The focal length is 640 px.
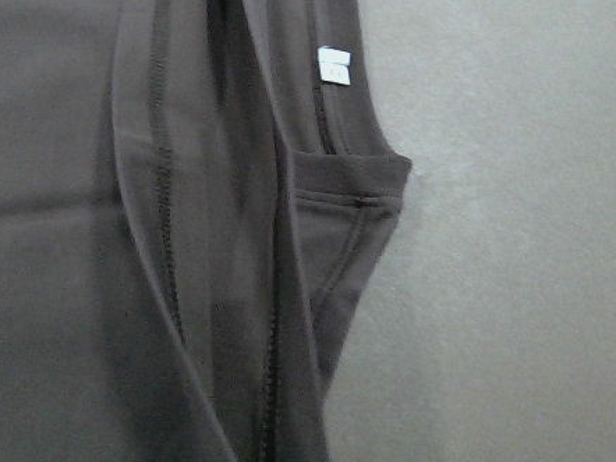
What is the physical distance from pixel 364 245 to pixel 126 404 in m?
0.095

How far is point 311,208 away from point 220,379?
7.1 cm

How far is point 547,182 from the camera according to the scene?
0.251 m

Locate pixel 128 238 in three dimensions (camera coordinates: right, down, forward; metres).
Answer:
(-0.063, 0.003, 0.225)

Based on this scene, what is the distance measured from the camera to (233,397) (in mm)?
197

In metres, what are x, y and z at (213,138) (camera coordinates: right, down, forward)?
(-0.037, -0.036, 0.248)

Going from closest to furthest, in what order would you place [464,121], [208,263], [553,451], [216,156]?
[553,451], [208,263], [216,156], [464,121]

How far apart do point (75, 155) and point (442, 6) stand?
181 mm

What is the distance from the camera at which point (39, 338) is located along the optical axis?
206 mm

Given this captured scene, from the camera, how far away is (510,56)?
286mm

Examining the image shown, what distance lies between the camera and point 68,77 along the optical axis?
26.4 cm

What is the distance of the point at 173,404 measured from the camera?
19.6 centimetres

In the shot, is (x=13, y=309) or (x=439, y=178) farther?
(x=439, y=178)

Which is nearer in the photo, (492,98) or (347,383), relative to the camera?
(347,383)

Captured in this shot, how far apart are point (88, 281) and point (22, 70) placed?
10.9cm

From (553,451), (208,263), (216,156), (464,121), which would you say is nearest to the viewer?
(553,451)

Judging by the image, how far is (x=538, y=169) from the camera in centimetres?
25.4

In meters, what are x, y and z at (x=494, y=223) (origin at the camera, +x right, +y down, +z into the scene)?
(0.068, -0.003, 0.240)

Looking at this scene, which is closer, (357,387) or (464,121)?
(357,387)

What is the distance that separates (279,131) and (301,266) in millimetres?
59

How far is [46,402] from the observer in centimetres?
19.6

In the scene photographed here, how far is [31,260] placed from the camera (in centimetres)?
22.0

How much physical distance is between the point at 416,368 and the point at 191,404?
0.071 metres
